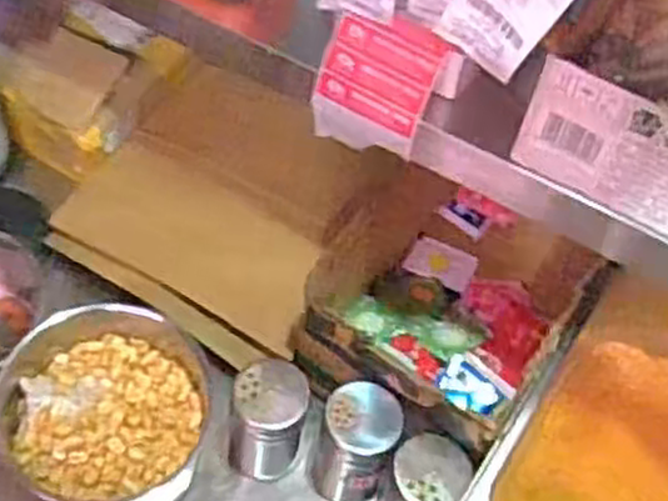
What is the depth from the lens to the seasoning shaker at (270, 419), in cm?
79.8
